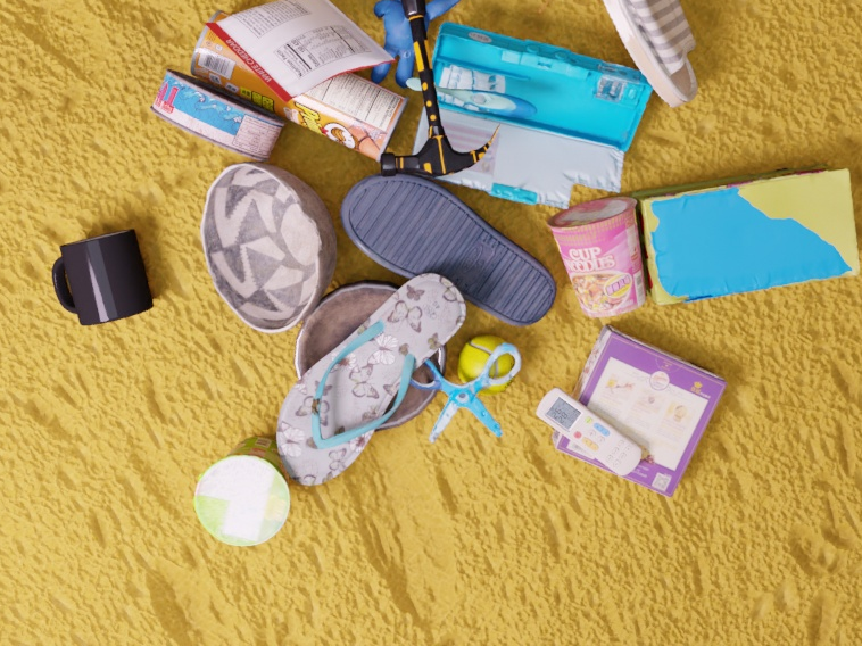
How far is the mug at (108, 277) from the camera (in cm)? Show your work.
Edges: (54, 290), (145, 268)
Real size ≈ 10.0 cm
Size in the image = √((145 - 54)² + (290 - 268)²) = 94 px
Focal length ≈ 1040 px
Distance from the camera = focal length × real size / size in the image = 1040 × 10.0 / 94 = 110.6 cm
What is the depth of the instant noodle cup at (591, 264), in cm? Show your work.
Edges: (587, 201), (620, 314)
Real size ≈ 12.6 cm
Size in the image = √((620 - 587)² + (314 - 201)²) = 118 px
Distance from the camera = focal length × real size / size in the image = 1040 × 12.6 / 118 = 111.1 cm
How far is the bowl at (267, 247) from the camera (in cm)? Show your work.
Edges: (267, 164), (267, 333)
Real size ≈ 17.7 cm
Size in the image = 333 - 164 = 169 px
Distance from the camera = focal length × real size / size in the image = 1040 × 17.7 / 169 = 108.9 cm
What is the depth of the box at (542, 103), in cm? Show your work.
Edges: (432, 53), (646, 107)
Real size ≈ 23.2 cm
Size in the image = √((646 - 432)² + (107 - 53)²) = 221 px
Distance from the camera = focal length × real size / size in the image = 1040 × 23.2 / 221 = 109.2 cm
